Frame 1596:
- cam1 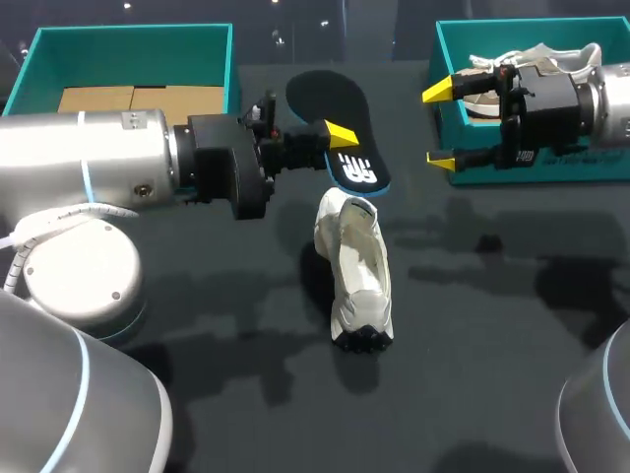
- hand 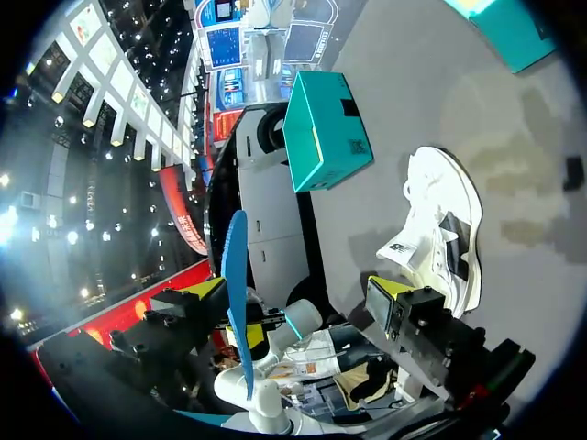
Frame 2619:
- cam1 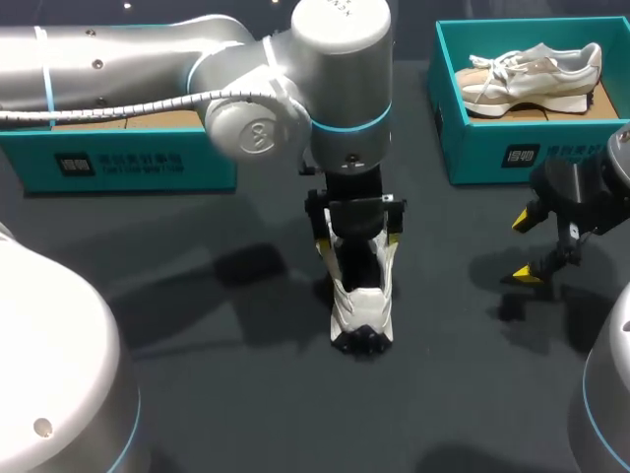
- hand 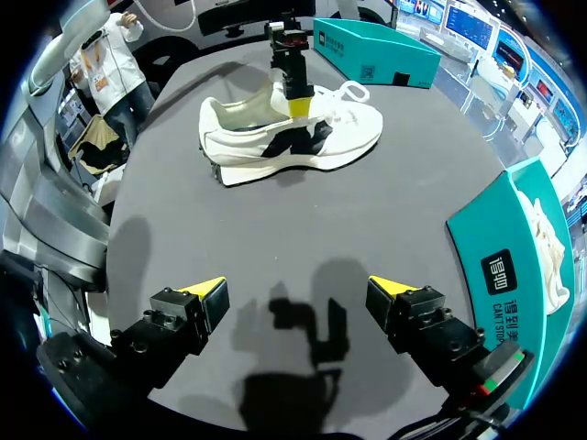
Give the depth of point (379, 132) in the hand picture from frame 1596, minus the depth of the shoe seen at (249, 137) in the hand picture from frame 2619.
0.187m.
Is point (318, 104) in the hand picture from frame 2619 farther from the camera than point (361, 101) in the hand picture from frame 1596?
No.
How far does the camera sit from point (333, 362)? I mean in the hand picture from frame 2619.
Roughly 0.175m.
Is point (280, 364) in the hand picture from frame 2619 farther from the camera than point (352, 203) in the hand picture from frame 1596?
No.
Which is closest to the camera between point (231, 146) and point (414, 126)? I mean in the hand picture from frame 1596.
Point (414, 126).
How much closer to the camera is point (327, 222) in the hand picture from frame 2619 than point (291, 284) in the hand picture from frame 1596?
2.381m.
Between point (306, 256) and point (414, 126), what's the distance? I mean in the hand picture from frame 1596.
Roughly 2.559m.
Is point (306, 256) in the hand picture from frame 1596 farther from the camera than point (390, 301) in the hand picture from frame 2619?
Yes.
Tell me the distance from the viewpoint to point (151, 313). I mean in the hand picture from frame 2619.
Roughly 0.059m.
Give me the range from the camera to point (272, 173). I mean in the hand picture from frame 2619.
Roughly 0.293m.
